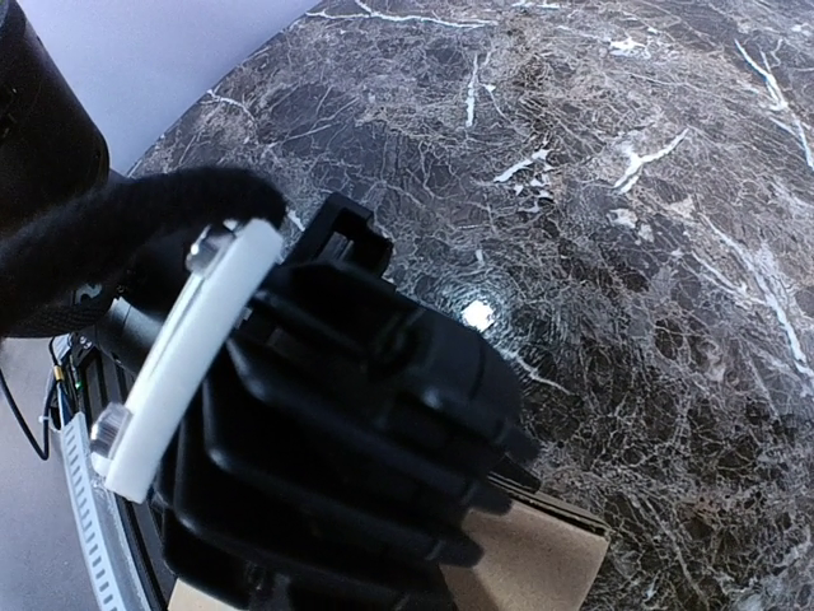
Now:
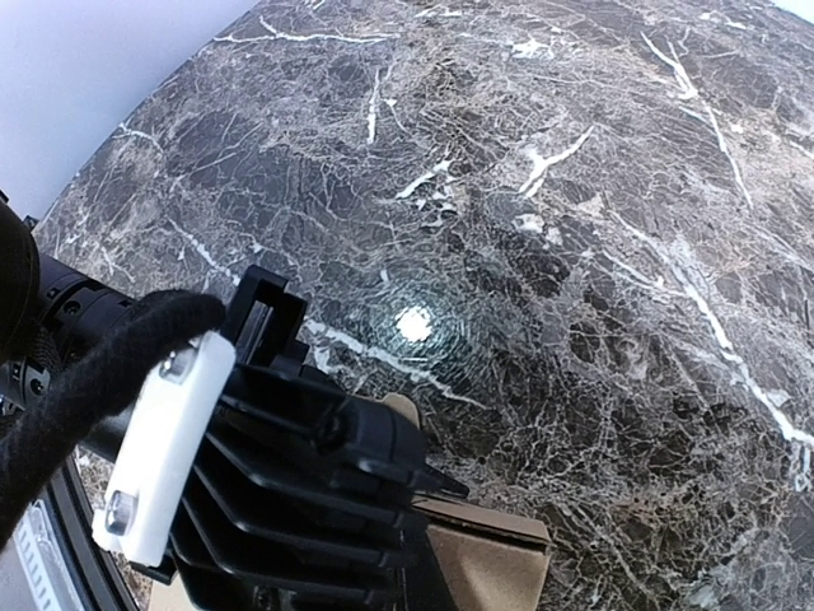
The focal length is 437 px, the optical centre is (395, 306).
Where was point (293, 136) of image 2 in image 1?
[390, 113]
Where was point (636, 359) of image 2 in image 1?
[715, 361]
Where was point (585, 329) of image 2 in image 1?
[670, 326]
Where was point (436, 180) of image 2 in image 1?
[534, 167]
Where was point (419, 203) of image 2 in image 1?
[516, 188]
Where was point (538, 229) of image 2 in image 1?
[631, 225]
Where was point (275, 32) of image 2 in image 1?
[370, 11]
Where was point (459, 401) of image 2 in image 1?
[544, 384]
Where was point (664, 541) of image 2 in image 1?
[722, 544]
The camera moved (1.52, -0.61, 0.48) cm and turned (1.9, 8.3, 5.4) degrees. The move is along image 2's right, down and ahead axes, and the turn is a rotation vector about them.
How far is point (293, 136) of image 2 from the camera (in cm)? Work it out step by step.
Match in image 1: (390, 113)
Lens distortion: too large to triangulate
Depth by eye ≈ 30.7 cm
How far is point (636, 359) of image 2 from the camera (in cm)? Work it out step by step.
Match in image 1: (715, 361)
Lens distortion: too large to triangulate
Depth by eye ≈ 17.7 cm
